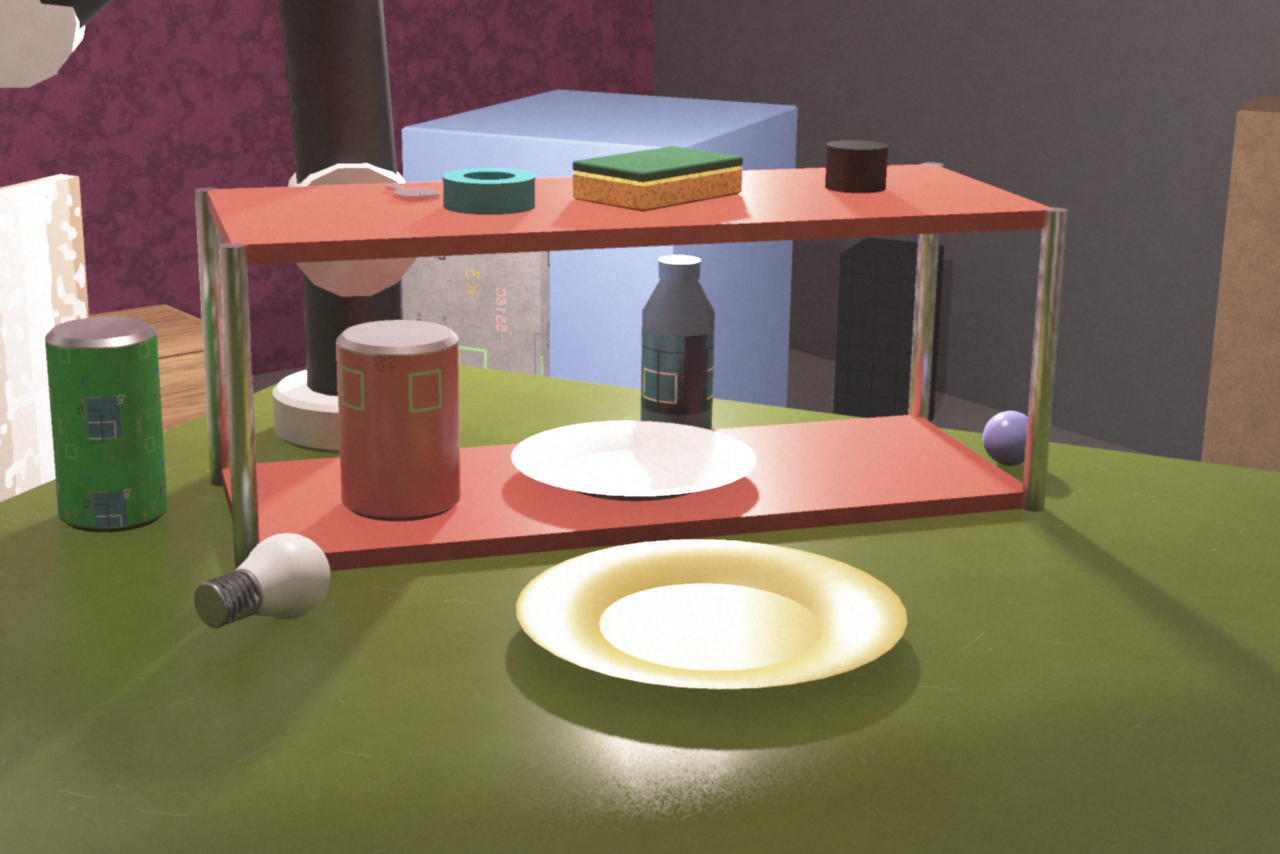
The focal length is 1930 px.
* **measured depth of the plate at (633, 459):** 1.3 metres
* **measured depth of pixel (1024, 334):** 4.7 metres
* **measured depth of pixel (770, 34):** 5.2 metres
